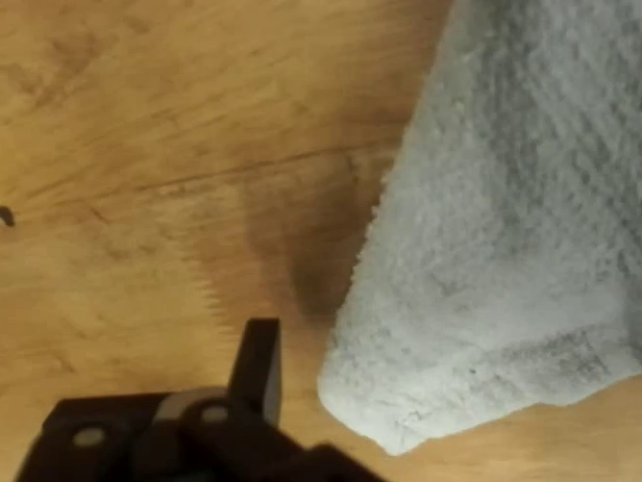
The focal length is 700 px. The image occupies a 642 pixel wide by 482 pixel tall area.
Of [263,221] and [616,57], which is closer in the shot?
[616,57]

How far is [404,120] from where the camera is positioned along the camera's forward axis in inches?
5.42

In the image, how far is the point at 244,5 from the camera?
13.2 cm

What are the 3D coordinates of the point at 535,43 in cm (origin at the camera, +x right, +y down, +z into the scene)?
(3.6, -3.3, 11.6)

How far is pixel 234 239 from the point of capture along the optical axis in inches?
6.55

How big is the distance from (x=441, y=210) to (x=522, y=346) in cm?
4.3

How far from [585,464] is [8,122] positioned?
0.566 ft

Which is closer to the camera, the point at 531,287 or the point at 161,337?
the point at 531,287

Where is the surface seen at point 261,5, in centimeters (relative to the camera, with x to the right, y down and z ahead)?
(-1.1, -4.3, 13.1)

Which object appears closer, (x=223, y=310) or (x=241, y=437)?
(x=241, y=437)

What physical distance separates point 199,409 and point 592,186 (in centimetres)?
8.1

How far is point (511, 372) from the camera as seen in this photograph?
0.546 ft

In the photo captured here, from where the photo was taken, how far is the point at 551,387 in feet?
0.550

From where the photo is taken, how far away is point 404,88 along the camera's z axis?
13.4 centimetres

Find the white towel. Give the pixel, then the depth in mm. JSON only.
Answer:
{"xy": [633, 148], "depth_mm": 125}

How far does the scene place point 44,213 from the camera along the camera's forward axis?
0.176 metres

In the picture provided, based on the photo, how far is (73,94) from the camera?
0.503 ft

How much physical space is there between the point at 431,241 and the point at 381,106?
0.096ft
